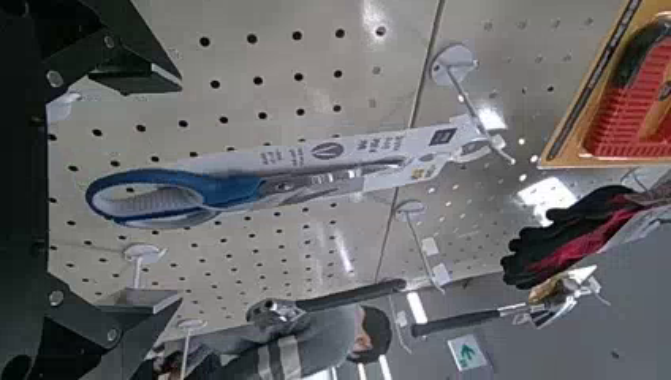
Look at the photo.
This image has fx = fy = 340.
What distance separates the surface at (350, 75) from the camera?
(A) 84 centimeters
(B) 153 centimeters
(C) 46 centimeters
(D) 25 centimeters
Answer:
D
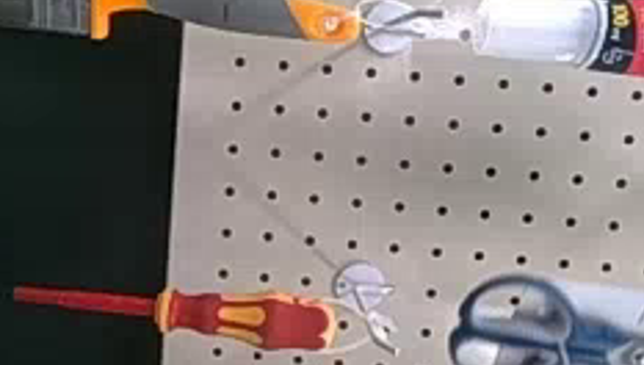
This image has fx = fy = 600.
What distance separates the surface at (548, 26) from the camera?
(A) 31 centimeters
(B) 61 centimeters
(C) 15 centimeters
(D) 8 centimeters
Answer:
A
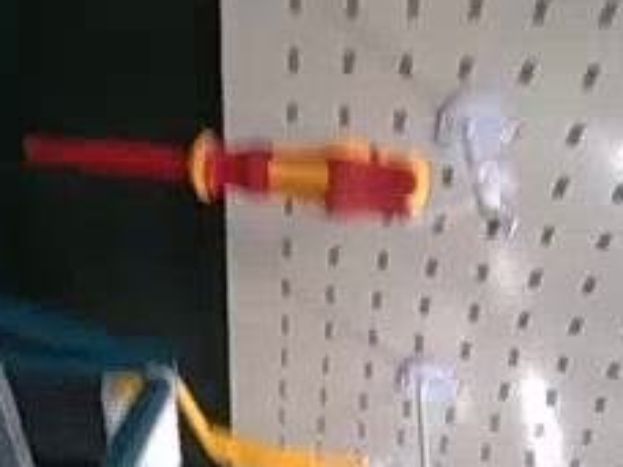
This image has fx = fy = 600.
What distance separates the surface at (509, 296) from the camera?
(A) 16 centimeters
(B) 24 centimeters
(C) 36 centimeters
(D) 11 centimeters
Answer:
C
